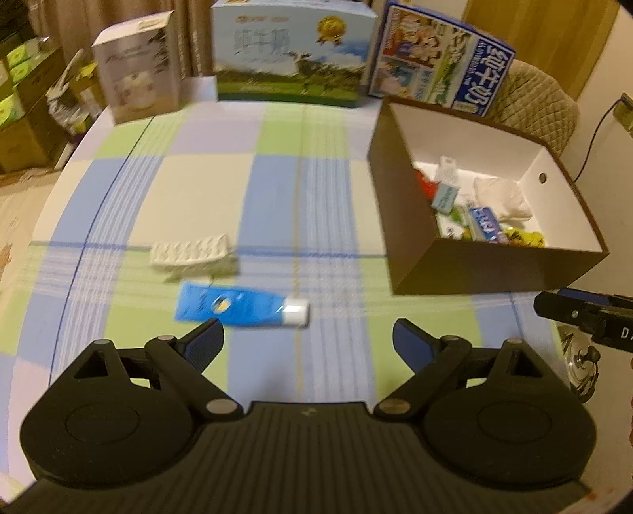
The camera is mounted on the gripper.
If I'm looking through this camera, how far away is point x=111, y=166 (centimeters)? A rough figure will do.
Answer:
39 cm
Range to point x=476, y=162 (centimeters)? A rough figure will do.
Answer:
45 cm
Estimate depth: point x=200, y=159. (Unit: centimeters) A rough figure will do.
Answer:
41 cm
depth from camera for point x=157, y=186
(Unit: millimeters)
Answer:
377 mm
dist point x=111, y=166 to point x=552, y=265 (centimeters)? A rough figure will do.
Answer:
66 cm
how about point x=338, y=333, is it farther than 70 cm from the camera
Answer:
no
